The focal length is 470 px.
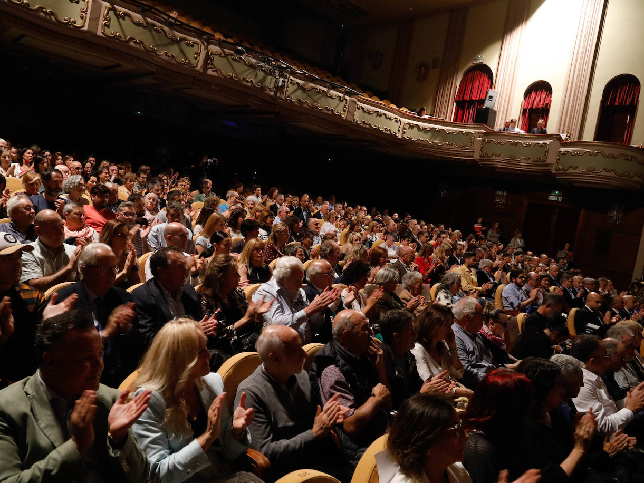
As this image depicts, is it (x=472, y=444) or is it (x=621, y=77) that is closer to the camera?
(x=472, y=444)

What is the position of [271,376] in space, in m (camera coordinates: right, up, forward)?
(-0.20, -0.53, 1.85)

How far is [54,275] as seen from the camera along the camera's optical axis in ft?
7.76

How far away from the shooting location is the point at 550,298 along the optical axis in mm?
4218

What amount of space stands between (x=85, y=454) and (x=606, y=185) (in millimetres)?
11179

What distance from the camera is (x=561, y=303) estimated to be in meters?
4.21

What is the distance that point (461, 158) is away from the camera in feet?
37.7

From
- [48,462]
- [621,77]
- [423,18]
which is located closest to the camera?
[48,462]

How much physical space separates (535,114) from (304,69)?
5776 millimetres

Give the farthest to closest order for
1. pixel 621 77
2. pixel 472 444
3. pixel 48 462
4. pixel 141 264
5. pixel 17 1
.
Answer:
pixel 621 77 > pixel 17 1 > pixel 141 264 > pixel 472 444 > pixel 48 462

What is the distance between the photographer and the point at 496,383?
1.83 metres

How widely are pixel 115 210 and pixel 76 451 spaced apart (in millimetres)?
3667

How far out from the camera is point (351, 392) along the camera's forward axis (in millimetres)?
2022

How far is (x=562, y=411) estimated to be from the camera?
2.32 metres

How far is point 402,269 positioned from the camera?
494cm

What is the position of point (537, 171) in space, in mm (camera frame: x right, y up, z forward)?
(4791, 1570, 10719)

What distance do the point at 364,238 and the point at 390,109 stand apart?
4965 mm

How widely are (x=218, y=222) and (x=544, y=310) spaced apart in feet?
9.61

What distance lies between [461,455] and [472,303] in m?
1.64

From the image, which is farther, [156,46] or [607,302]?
[156,46]

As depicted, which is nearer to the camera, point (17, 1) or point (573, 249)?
point (17, 1)

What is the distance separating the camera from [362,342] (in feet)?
7.01

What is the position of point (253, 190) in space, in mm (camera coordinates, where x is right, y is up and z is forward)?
(-1329, 1002, 9199)
